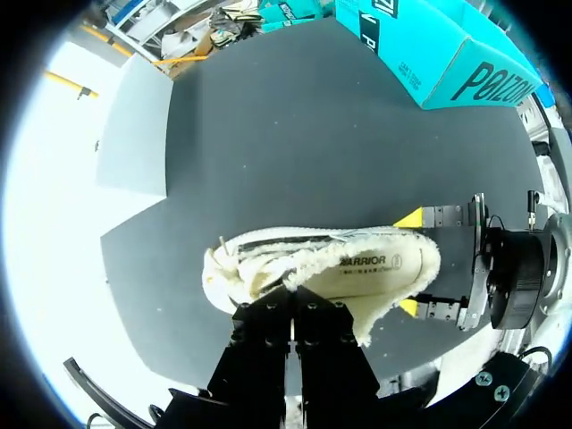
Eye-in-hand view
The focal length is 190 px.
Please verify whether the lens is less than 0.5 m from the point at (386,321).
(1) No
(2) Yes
2
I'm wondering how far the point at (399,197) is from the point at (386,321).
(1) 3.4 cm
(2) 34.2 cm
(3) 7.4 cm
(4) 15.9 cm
4
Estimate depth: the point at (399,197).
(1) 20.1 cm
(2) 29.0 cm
1
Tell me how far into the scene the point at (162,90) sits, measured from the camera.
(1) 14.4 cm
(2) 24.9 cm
2
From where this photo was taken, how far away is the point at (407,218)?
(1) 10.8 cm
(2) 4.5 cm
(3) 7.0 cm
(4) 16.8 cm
4
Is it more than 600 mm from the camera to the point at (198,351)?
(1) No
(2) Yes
1
